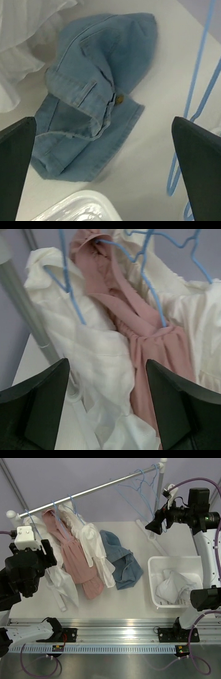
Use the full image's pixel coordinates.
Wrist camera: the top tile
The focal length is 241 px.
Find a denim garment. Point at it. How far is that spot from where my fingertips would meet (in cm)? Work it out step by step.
Where the fingertips would meet: pixel (103, 123), depth ≈ 14.9 cm
Denim garment: pixel (91, 107), depth ≈ 41.4 cm
Ahead = object depth − fingertip depth = 41.4 − 14.9 = 26.5 cm
Right of the fingertips ≈ -2.3 cm
Down from the fingertips ≈ 0.8 cm
Distance = √(ahead² + right² + down²) = √(26.5² + (-2.3)² + 0.8²) = 26.6 cm
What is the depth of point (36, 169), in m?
0.497
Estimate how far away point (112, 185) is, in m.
0.492
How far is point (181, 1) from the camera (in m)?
0.640
